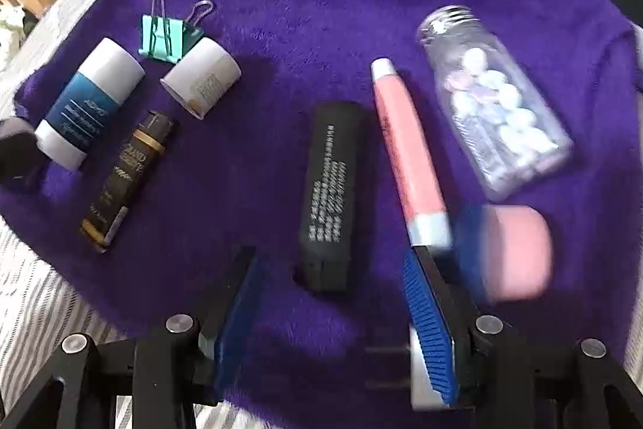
A grasp on the pink tube requires a jaw opening of about 0.015 m.
In camera coordinates, the towel has a depth of 0.195 m.
